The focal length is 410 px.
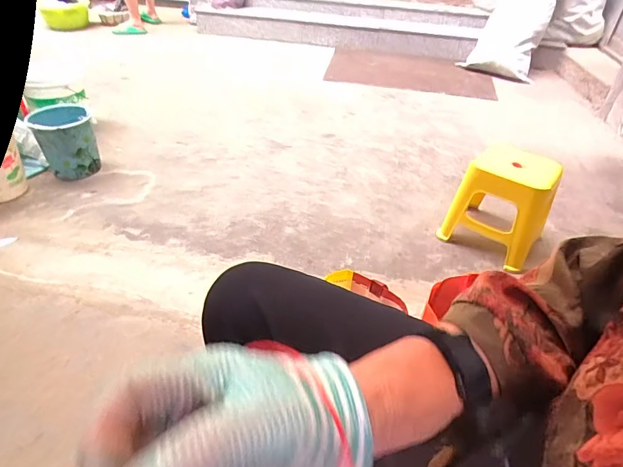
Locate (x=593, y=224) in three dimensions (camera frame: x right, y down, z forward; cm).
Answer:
(109.1, -3.6, 158.2)

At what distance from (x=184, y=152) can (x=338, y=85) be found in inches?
44.48

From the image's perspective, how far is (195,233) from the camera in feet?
4.403

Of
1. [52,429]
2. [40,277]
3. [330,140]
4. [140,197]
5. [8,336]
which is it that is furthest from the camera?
[330,140]

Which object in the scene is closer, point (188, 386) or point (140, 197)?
point (188, 386)

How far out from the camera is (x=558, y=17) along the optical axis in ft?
7.341

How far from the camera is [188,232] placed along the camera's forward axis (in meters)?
1.348

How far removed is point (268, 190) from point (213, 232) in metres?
0.307

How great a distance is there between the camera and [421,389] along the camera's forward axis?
0.748ft

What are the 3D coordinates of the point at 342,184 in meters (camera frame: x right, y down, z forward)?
(0.123, -0.194, 1.607)

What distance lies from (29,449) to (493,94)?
2.465 meters

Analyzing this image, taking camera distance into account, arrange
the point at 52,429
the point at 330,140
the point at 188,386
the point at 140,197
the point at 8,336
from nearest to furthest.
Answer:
the point at 188,386, the point at 52,429, the point at 8,336, the point at 140,197, the point at 330,140

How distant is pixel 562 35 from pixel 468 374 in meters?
2.722

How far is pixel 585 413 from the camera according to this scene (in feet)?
0.651

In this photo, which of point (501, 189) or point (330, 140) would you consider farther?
point (330, 140)

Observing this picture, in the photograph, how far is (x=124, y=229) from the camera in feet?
4.381

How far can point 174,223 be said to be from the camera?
1377 millimetres

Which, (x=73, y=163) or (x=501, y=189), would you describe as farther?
(x=73, y=163)

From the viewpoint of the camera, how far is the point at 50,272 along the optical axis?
1.141 meters

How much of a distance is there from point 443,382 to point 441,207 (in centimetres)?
137.7

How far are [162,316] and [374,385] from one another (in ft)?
3.045

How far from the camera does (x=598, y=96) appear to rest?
80.35 inches

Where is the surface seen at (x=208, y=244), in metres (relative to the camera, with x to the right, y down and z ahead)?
(-0.331, 0.034, 1.308)
